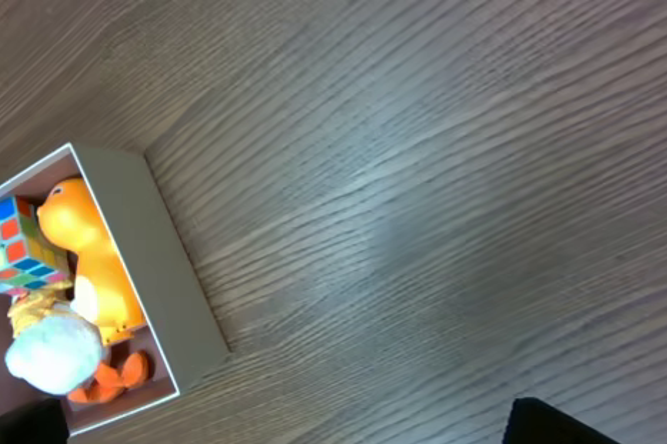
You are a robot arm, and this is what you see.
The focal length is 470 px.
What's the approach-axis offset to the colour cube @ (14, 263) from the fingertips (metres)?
0.253 m
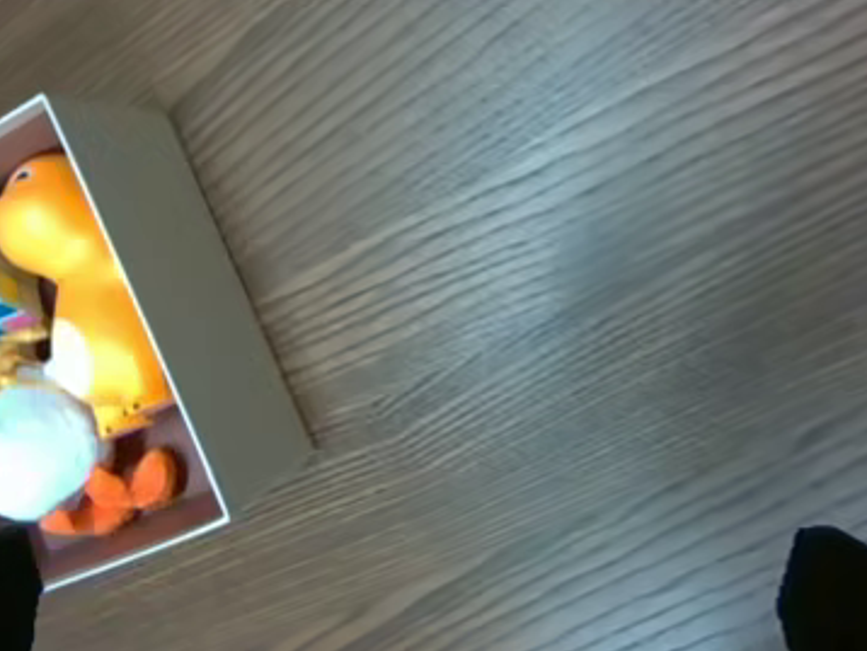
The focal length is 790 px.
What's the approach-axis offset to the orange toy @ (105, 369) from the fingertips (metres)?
0.229 m
